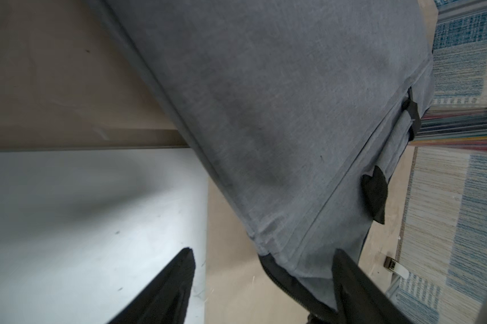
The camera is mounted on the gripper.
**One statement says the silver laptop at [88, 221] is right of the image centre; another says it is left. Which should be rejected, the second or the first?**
the first

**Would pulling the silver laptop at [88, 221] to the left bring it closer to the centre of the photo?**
no

